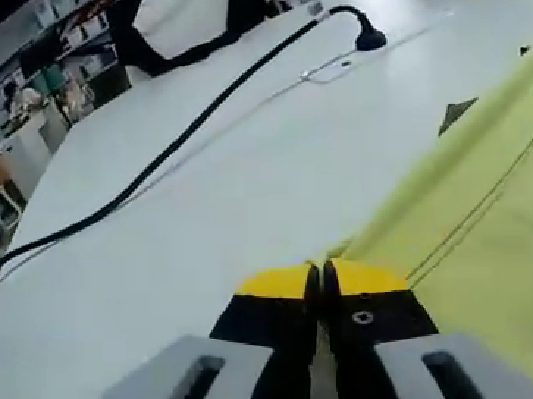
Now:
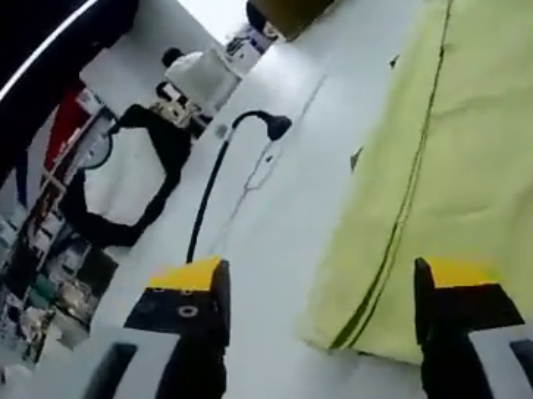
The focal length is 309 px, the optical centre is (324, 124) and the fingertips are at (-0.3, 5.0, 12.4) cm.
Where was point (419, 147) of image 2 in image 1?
[530, 143]
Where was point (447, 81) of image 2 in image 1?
out of view
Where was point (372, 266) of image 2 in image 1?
[438, 234]
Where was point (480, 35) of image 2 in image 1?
out of view
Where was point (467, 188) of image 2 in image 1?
out of view
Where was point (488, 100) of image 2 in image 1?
out of view
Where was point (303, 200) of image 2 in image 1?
[368, 121]
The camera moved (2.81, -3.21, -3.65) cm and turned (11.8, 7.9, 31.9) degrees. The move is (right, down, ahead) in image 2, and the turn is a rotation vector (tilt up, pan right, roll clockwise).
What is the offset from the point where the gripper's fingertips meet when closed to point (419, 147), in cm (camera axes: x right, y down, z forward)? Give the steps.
Match in image 1: (530, 143)
Lens distortion: too large to triangulate
Depth by eye ≈ 19.6 cm
Right of the camera ≈ 6.2 cm
Down from the camera ≈ 1.5 cm
From the fingertips = (right, down, depth) - fingertips = (6.2, 1.5, 19.6) - (-0.3, 5.0, 12.4) = (6.5, -3.5, 7.2) cm
Between the fingers? no
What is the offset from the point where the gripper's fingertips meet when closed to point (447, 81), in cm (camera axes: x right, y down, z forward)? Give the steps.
Match in image 1: out of view, so can't triangulate
Depth by eye ≈ 22.1 cm
Right of the camera ≈ 9.3 cm
Down from the camera ≈ -3.3 cm
From the fingertips = (right, down, depth) - fingertips = (9.3, -3.3, 22.1) - (-0.3, 5.0, 12.4) = (9.6, -8.3, 9.7) cm
Between the fingers? no
